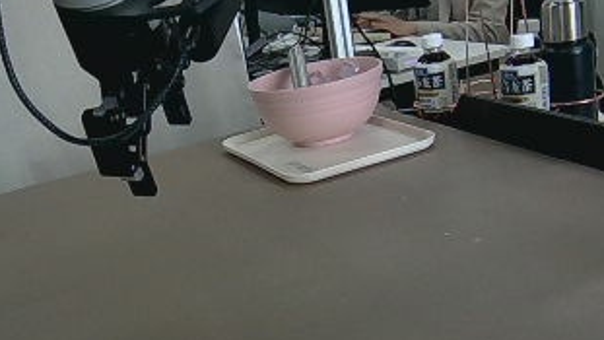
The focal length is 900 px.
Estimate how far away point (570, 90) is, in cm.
121.6
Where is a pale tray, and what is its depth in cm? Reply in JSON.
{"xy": [383, 140], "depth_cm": 123.9}
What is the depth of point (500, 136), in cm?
115.1
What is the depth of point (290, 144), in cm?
130.8
